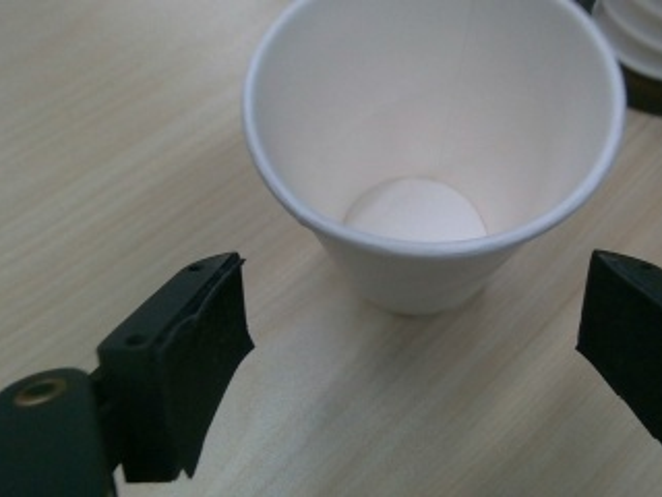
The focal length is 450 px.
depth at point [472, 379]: 16.0 centimetres
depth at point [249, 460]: 15.7 centimetres
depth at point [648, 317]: 7.2 centimetres
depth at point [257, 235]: 19.3 centimetres
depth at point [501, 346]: 16.3 centimetres
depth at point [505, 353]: 16.2 centimetres
